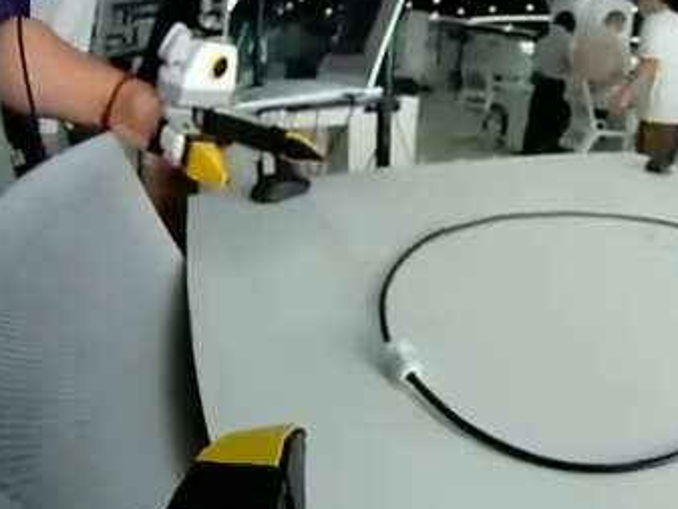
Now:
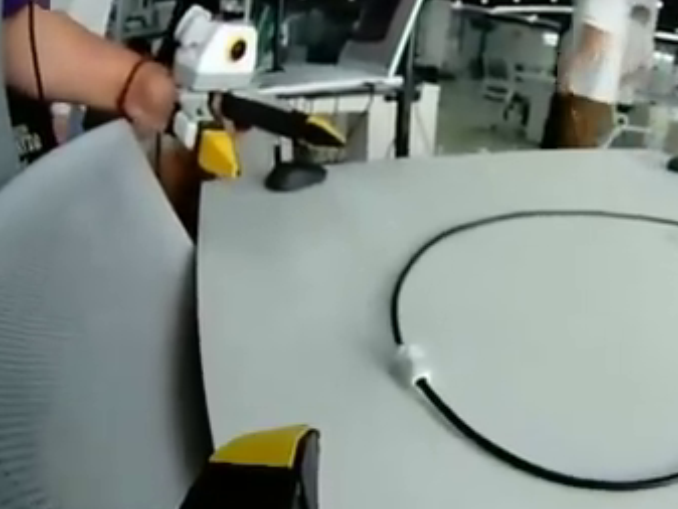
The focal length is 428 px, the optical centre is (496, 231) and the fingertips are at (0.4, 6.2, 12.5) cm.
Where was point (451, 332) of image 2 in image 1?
[439, 330]
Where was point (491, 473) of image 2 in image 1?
[484, 462]
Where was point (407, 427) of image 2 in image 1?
[399, 420]
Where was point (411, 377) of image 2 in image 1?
[401, 372]
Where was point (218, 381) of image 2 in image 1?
[212, 382]
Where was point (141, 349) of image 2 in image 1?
[137, 353]
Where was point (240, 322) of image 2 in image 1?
[232, 326]
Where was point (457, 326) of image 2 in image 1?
[445, 324]
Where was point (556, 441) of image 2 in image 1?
[546, 429]
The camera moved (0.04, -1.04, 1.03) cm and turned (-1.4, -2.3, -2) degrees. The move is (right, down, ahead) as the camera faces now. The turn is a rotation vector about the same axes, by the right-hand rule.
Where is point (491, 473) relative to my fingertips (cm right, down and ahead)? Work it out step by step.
Same point in image 1: (484, 462)
Lens distortion: too large to triangulate
Depth ≈ 21.3 cm
Right of the camera ≈ -0.3 cm
Down from the camera ≈ 13.6 cm
Offset = (right, down, depth) - fingertips = (-0.3, 13.6, 21.3) - (0.4, 6.2, 12.5) = (-0.7, 7.4, 8.8) cm
Between the fingers? no
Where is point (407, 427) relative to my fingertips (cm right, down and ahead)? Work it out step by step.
Same point in image 1: (399, 420)
Lens distortion: too large to triangulate
Depth ≈ 23.7 cm
Right of the camera ≈ -5.4 cm
Down from the camera ≈ 12.0 cm
Offset = (right, down, depth) - fingertips = (-5.4, 12.0, 23.7) - (0.4, 6.2, 12.5) = (-5.8, 5.8, 11.2) cm
Between the fingers? no
